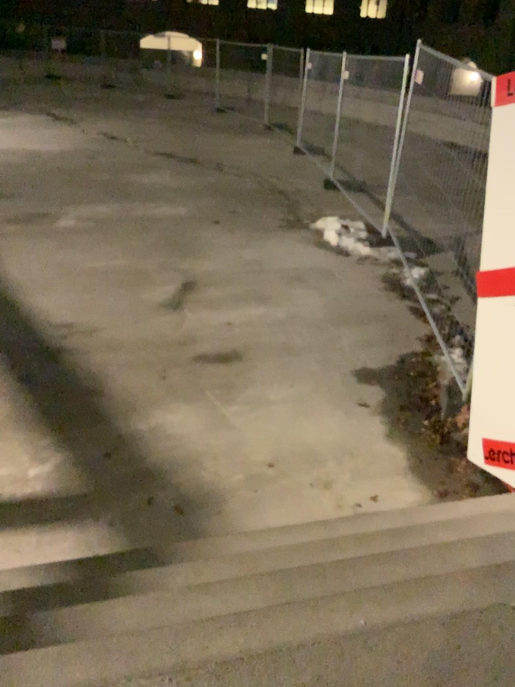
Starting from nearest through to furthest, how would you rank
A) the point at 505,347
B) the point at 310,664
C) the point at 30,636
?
the point at 310,664
the point at 30,636
the point at 505,347

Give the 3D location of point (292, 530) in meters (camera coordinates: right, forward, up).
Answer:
(0.16, 2.99, -0.85)

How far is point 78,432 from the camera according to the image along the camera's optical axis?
3844mm

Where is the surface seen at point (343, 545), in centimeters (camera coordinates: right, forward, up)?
(35, 266, -82)

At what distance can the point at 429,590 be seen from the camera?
203cm

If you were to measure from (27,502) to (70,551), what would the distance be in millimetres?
570

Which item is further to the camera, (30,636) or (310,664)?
(30,636)

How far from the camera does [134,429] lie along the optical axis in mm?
3910

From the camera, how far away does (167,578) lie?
2417mm

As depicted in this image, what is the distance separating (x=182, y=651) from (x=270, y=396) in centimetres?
264

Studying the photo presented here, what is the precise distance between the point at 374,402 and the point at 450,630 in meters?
2.65

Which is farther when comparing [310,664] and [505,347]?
[505,347]

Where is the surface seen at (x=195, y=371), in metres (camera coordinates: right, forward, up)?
(-0.44, 4.56, -0.20)

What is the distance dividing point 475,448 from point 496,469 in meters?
0.17

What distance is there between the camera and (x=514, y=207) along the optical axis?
3.33m

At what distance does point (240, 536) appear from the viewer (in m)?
2.97

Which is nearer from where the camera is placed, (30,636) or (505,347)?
(30,636)

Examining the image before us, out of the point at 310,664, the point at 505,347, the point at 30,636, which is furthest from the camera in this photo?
the point at 505,347

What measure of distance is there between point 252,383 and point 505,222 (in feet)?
6.37

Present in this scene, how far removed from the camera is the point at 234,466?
3.66m

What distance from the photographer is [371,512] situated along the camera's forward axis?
3247 millimetres

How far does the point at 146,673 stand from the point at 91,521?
1594 mm

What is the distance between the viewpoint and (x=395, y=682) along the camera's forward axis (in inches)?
61.8
